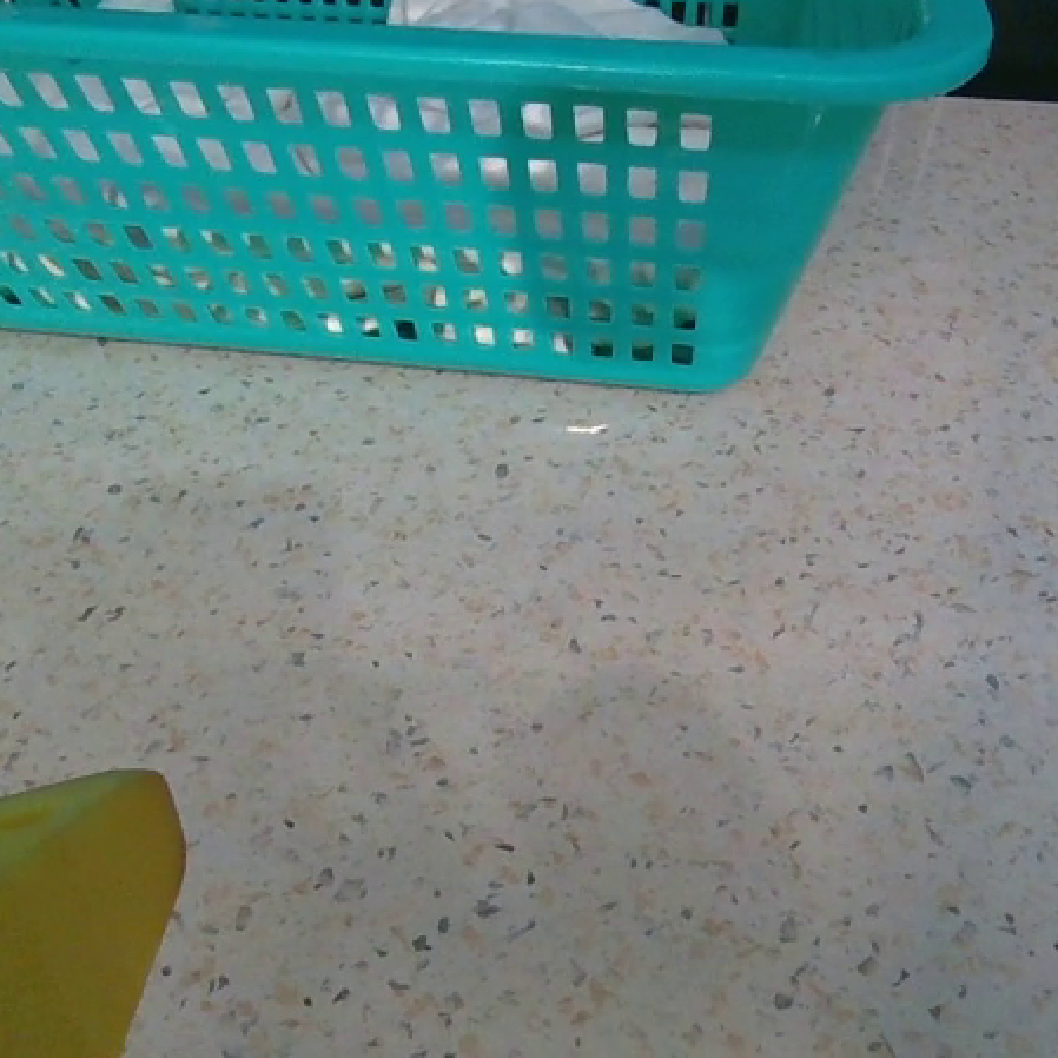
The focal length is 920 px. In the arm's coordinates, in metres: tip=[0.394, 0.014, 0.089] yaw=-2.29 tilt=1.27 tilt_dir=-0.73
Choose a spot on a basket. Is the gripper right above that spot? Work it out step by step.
Basket: pixel (569, 279)
Where the gripper would land: (614, 1044)
Error right in the picture ≈ -0.014 m
Error up in the picture ≈ 0.154 m
Picture right, in the arm's axes = (cos(yaw), sin(yaw)) = (cos(-2.29), sin(-2.29)) = (-0.659, -0.752)
Picture up, in the arm's axes = (-sin(yaw), cos(yaw)) = (0.752, -0.659)
Move = error right × picture right + error up × picture up = -0.014 × (-0.659, -0.752) + 0.154 × (0.752, -0.659) = (0.125, -0.091) m
Goal = tip + move = (0.394, 0.014) + (0.125, -0.091) = (0.519, -0.077) m
Distance to move = √(0.125² + (-0.091)²) = 0.155 m
Lined up (within 0.02 m)? 0.155 ≥ 0.02, so no
